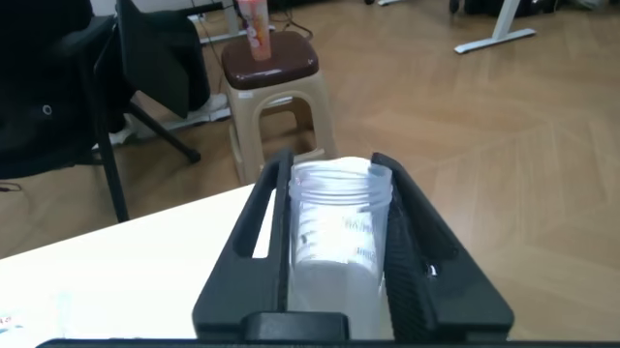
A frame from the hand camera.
Operator: please estimate depth for pixel 316,19
Robot: It's 233.1 cm away.
Operator: Looking at this photo, would you say pixel 145,314 is nearer to the camera than pixel 606,258?
Robot: Yes.
Operator: I'm trying to figure out if pixel 279,59 or pixel 263,136 is closer to the camera. Which?
Robot: Pixel 279,59 is in front.
